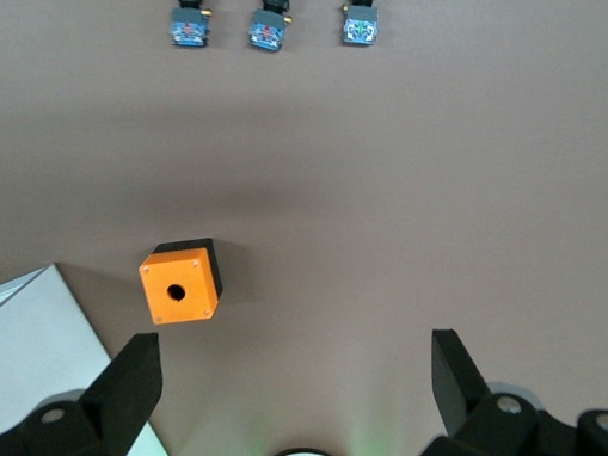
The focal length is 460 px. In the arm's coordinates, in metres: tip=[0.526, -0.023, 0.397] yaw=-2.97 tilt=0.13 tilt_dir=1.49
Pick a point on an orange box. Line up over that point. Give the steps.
Orange box: pixel (178, 273)
Going straight down, the gripper lands at: (324, 140)
Gap right in the image ≈ -0.170 m
Gap up in the image ≈ -0.145 m
Image right, in the arm's axes = (cos(yaw), sin(yaw)) = (cos(-2.97), sin(-2.97)) = (-0.985, -0.171)
Image up, in the arm's axes = (-sin(yaw), cos(yaw)) = (0.171, -0.985)
Move = gap right × image right + gap up × image up = -0.170 × (-0.985, -0.171) + (-0.145) × (0.171, -0.985) = (0.143, 0.172) m
Goal = tip + move = (0.526, -0.023) + (0.143, 0.172) = (0.669, 0.149) m
Distance to move = √(0.143² + 0.172²) = 0.224 m
Already lined up (within 0.02 m)? 0.224 ≥ 0.02, so no
